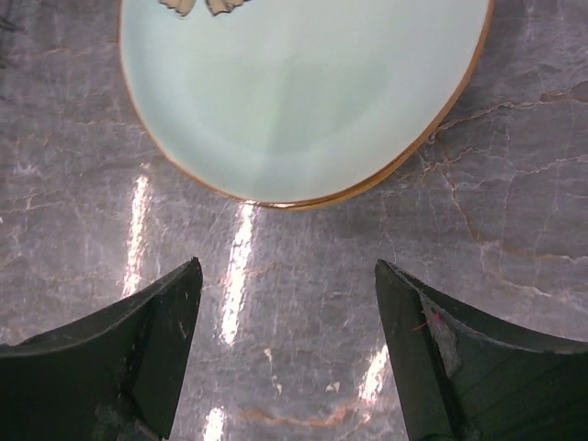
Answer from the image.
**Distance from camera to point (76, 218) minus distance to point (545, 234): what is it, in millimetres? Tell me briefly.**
About 99 millimeters.

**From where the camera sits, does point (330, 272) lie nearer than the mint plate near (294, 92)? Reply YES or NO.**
NO

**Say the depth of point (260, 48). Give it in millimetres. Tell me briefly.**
About 201 millimeters.

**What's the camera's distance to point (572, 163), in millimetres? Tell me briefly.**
Its depth is about 179 millimeters.

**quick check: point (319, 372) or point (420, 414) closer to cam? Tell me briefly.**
Point (420, 414) is nearer.

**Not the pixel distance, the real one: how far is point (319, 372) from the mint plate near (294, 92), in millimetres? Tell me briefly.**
Around 174 millimeters.

